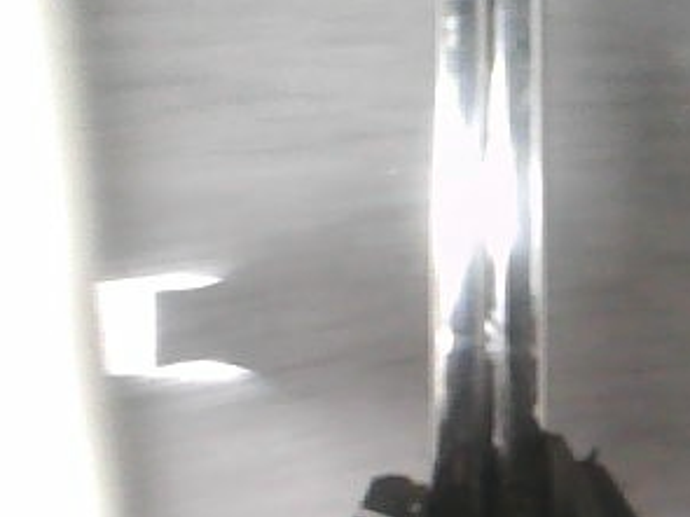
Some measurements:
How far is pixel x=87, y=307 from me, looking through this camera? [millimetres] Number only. 167
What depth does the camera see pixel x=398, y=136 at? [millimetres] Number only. 159
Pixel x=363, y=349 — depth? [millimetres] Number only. 166
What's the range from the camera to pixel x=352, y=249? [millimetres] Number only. 163
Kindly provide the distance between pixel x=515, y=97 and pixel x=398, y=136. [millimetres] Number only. 56
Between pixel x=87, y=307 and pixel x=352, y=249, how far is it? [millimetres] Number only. 38
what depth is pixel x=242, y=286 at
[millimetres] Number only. 166
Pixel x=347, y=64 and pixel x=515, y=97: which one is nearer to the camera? pixel x=515, y=97
